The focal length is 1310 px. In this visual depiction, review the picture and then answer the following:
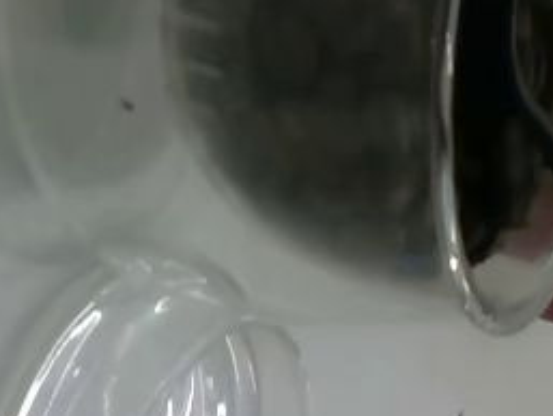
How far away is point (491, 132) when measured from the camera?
0.19 meters

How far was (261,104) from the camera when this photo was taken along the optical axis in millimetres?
173

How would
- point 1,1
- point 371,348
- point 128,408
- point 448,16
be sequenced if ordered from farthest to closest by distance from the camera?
point 371,348 > point 128,408 > point 1,1 > point 448,16

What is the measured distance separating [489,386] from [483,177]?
0.900 feet

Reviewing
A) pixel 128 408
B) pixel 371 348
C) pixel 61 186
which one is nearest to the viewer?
pixel 61 186

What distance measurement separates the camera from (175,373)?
0.27 meters

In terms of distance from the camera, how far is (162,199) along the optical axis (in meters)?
0.26

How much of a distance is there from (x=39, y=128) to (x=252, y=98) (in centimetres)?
5.9

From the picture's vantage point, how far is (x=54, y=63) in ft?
0.71

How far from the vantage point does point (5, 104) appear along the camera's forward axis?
212mm

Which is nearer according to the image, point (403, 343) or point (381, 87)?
point (381, 87)

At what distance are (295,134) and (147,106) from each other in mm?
74

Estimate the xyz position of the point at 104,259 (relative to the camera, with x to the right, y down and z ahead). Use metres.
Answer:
(-0.032, 0.010, 0.243)

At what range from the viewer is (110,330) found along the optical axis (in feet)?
0.82

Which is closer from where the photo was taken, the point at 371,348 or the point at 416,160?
the point at 416,160

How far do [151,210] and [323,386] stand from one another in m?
0.10

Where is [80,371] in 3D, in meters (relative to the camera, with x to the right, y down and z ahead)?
(-0.036, 0.030, 0.243)

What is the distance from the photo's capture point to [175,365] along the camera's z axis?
0.889 ft

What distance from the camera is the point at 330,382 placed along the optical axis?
341 millimetres

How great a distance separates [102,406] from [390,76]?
0.383 feet

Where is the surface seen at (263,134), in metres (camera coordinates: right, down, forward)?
(-0.002, -0.010, 0.175)
